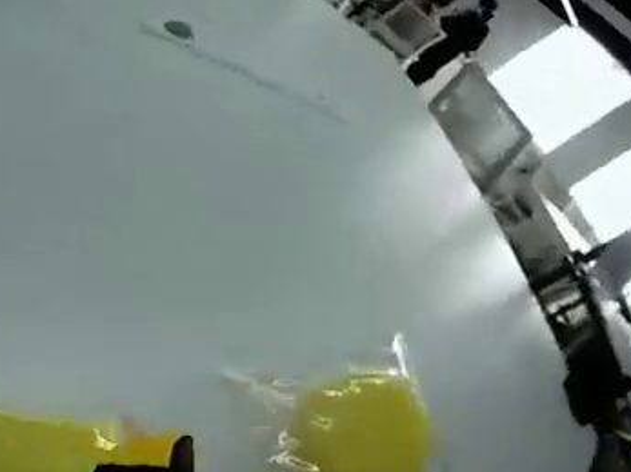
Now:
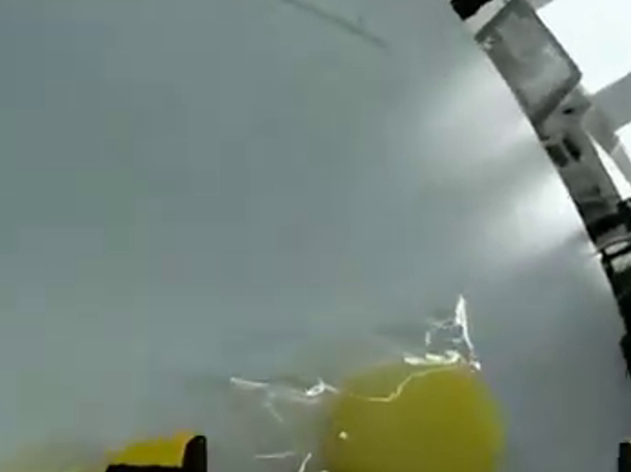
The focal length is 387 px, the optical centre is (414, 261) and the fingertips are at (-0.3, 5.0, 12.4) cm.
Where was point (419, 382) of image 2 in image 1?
[360, 386]
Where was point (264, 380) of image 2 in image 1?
[251, 376]
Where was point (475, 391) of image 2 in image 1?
[409, 393]
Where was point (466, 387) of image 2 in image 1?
[401, 389]
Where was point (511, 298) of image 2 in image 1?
[454, 338]
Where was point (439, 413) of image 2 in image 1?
[376, 411]
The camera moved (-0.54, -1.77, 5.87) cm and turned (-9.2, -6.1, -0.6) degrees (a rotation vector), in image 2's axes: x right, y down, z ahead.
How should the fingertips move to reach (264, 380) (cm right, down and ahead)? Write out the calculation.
In image 1: (251, 376)
Lens distortion: large, but it mostly cancels out here
Corrected for the turn = (251, 376) rotated by (9.2, 6.1, 0.6) degrees = (301, 307)
Disparity in y = 307 - 380 = -73 px
Pixels from centre = 307 - 261 = 46 px
Depth = (focal length * move down - pixels from centre * move ahead) / disparity = (387 * (-1.77) - 46 * 5.87) / (-73) = (-684.99 - 270.02) / (-73) = -955.01 / (-73) = 13.1 cm
Right of the camera ≈ -5.5 cm
Down from the camera ≈ 4.4 cm
From the fingertips = (right, down, depth) - fingertips = (-5.5, 4.4, 13.1) - (-0.3, 5.0, 12.4) = (-5.2, -0.6, 0.7) cm
Between the fingers? no
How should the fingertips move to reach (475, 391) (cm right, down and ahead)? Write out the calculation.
In image 1: (409, 393)
Lens distortion: small
Corrected for the turn = (409, 393) rotated by (9.2, 6.1, 0.6) degrees = (449, 327)
Disparity in y = 327 - 391 = -64 px
Pixels from centre = 327 - 261 = 66 px
Depth = (focal length * move down - pixels from centre * move ahead) / disparity = (387 * (-1.77) - 66 * 5.87) / (-64) = (-684.99 - 387.42) / (-64) = -1072.41 / (-64) = 16.8 cm
Right of the camera ≈ 2.8 cm
Down from the camera ≈ 5.9 cm
From the fingertips = (right, down, depth) - fingertips = (2.8, 5.9, 16.8) - (-0.3, 5.0, 12.4) = (3.1, 0.9, 4.4) cm
Between the fingers? no
